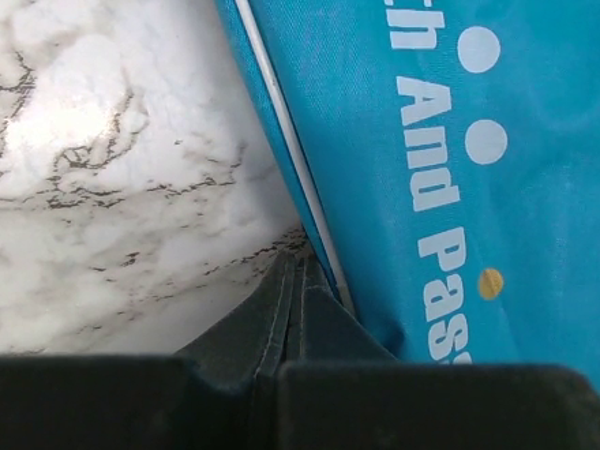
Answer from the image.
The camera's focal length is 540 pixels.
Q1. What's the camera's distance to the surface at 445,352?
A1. 135 millimetres

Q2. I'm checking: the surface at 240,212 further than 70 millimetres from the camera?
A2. yes

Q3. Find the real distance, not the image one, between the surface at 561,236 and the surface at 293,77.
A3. 86 millimetres

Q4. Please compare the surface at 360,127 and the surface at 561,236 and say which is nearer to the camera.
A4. the surface at 360,127

